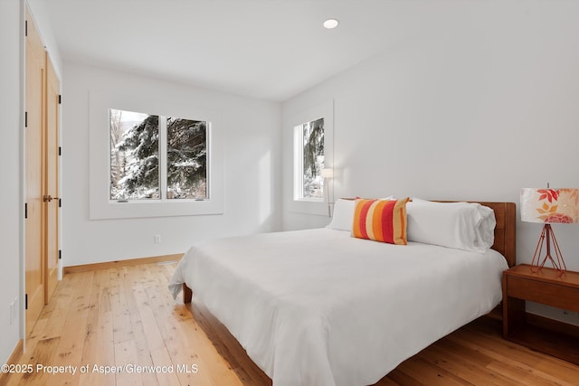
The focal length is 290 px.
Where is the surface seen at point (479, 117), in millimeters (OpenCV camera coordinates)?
(1665, -667, 2545)

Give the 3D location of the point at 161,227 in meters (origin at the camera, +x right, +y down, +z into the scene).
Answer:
(-1.88, 0.51, 4.26)

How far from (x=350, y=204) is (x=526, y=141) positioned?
1.67m

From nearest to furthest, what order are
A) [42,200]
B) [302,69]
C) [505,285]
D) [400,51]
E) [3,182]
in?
[3,182]
[505,285]
[42,200]
[400,51]
[302,69]

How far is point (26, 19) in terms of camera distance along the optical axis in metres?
2.02

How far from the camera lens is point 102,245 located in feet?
12.6

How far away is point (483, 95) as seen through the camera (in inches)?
99.0

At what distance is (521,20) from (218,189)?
4.07m

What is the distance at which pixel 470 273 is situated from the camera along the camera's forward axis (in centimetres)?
194

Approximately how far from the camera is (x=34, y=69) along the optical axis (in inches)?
89.7

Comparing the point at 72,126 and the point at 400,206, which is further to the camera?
the point at 72,126

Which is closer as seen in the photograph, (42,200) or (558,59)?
(558,59)

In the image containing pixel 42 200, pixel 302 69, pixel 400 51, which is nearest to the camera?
pixel 42 200

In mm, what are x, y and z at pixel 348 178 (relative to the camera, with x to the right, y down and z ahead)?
(798, -195, 3900)

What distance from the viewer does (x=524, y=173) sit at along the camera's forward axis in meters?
2.27

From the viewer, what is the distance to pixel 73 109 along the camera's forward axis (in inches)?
144

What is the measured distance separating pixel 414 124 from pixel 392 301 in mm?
2231

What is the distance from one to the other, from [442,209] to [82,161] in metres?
4.19

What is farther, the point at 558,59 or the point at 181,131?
the point at 181,131

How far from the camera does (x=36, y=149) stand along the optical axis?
234 cm

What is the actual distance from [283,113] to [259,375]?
178 inches

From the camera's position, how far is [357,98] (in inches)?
148

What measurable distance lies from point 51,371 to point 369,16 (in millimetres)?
3584
